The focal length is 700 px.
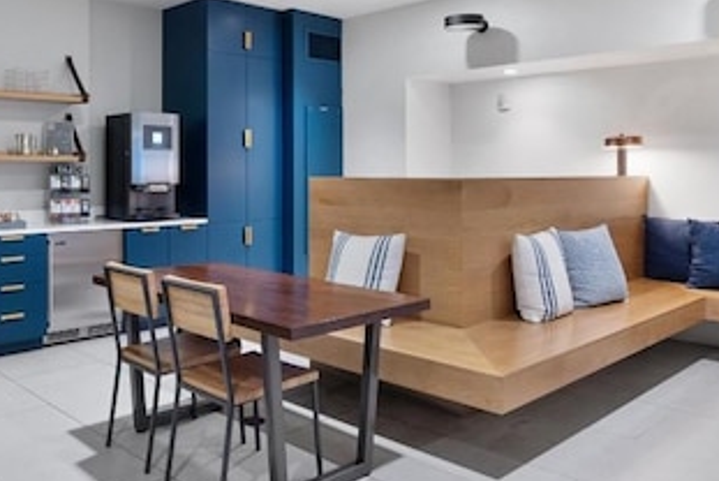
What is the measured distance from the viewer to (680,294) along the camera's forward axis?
16.2 feet

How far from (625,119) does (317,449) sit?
403 cm

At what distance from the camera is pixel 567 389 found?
171 inches

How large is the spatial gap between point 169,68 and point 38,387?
3202 millimetres

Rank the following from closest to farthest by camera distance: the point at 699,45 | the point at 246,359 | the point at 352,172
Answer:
the point at 246,359
the point at 699,45
the point at 352,172

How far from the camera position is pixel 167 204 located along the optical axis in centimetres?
582

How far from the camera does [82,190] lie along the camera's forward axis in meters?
5.50

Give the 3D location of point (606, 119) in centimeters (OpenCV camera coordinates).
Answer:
(200, -101, 585)

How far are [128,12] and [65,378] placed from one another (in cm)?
332

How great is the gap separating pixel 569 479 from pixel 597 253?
1.81 metres

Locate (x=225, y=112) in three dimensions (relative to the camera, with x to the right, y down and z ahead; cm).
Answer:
(-119, -114, 601)

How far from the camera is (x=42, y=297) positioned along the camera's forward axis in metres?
4.93

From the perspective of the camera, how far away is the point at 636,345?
4.09 metres

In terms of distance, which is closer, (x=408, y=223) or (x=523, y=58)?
(x=408, y=223)

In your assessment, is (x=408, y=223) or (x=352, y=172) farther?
(x=352, y=172)

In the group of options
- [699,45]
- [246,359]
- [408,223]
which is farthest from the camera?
[699,45]

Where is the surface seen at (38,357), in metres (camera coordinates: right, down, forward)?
(-2.25, 0.80, 4.80)

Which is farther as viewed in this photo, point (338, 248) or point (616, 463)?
point (338, 248)

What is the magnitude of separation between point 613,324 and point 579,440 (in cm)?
72

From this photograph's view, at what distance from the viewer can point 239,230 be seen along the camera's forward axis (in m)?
6.28

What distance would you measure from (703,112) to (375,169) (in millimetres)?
2745

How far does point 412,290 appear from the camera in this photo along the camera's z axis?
158 inches

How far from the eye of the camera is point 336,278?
4.05 metres
